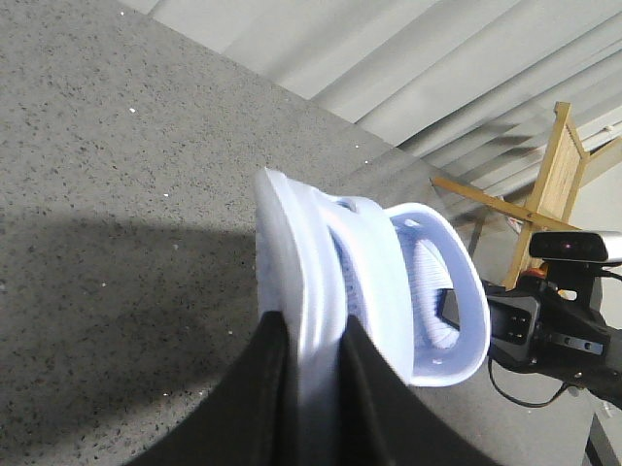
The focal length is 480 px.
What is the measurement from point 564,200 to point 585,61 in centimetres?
37.9

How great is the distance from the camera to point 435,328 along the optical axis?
310mm

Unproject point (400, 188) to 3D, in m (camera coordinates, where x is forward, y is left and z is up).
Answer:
(0.795, -0.148, 0.042)

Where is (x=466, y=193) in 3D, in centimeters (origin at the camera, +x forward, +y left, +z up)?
(96.5, -31.0, 4.1)

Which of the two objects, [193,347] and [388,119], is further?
[388,119]

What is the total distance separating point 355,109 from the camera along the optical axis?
0.704 meters

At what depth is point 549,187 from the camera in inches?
37.76

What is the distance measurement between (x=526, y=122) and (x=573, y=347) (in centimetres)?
81.8

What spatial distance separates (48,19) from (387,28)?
14.37 inches

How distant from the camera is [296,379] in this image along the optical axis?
0.330 ft

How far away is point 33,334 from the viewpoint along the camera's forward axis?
22.7cm

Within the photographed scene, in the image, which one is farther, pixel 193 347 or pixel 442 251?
pixel 193 347

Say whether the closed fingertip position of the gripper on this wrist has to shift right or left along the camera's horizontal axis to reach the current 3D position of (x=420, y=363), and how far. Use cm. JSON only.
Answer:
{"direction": "right", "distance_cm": 6.2}

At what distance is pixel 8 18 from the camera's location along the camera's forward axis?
297 mm

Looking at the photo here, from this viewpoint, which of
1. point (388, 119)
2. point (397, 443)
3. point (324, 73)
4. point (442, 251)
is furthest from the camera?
point (388, 119)

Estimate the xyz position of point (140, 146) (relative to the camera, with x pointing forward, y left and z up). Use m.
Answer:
(0.341, 0.121, 0.048)

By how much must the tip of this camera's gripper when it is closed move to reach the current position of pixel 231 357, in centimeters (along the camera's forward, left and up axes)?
(20.5, 5.3, -6.3)

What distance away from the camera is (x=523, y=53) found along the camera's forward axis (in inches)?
29.45

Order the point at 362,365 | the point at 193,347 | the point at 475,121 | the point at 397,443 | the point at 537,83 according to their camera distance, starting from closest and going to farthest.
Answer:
the point at 397,443, the point at 362,365, the point at 193,347, the point at 537,83, the point at 475,121

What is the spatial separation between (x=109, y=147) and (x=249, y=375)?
0.274 meters

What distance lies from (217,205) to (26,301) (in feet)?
0.555

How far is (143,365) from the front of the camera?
0.266m

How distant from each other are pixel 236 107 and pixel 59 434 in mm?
331

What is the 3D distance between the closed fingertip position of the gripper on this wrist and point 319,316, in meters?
0.012

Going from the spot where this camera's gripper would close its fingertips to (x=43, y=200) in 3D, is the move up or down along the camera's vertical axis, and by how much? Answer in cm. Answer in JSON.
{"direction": "up", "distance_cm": 4.0}

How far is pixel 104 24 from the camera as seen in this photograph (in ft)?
1.207

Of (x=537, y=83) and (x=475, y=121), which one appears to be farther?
(x=475, y=121)
